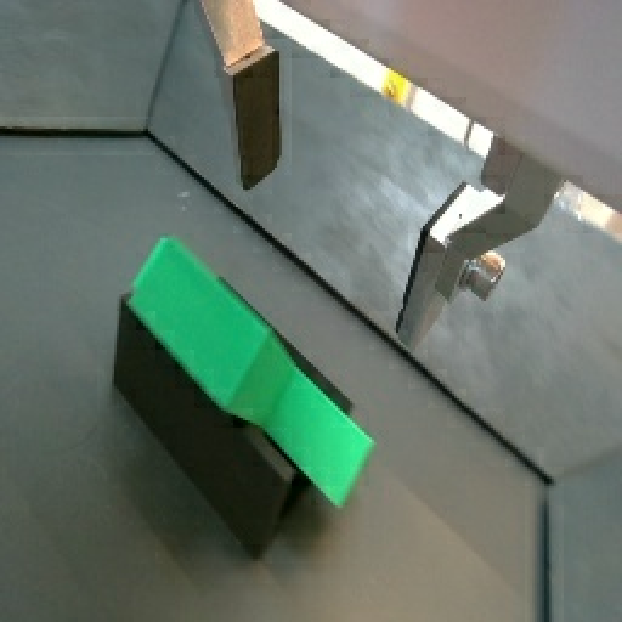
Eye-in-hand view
Along the camera's viewing axis, pixel column 475, row 171 is 16.5in out.
In this image, the depth of pixel column 285, row 57 is roughly 19.8in.
The z-distance from the camera to pixel column 142, row 387 is 8.5in.
